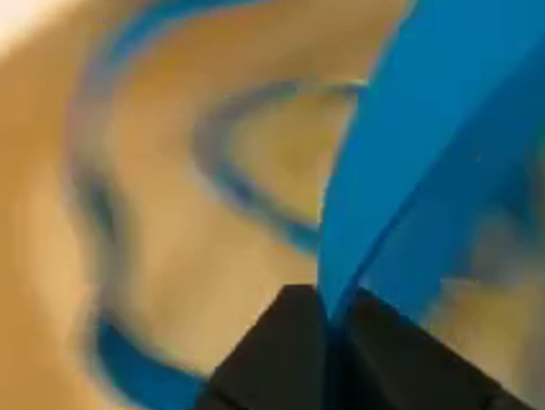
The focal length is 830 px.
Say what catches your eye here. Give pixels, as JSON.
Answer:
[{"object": "wide blue band", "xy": [369, 265]}]

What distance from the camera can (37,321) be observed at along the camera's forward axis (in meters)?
0.211

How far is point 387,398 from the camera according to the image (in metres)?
0.076

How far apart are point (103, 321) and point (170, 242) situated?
0.086 ft

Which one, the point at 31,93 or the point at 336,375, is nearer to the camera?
the point at 336,375

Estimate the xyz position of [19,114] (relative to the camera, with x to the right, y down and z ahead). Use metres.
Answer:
(-0.059, -0.021, 0.190)

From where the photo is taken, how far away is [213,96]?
190 millimetres

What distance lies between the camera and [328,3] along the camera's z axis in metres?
0.173

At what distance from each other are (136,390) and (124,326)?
1.7 cm

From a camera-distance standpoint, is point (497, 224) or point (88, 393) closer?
point (497, 224)

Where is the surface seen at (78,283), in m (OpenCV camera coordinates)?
(-0.051, 0.020, 0.214)

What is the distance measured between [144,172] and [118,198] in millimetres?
10

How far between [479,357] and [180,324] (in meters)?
0.070

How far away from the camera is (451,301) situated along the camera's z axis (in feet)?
0.553

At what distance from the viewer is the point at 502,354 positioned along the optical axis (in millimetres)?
167

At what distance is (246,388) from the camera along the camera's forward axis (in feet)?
0.249

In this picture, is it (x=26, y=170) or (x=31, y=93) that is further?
(x=26, y=170)

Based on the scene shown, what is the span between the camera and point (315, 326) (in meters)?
0.091
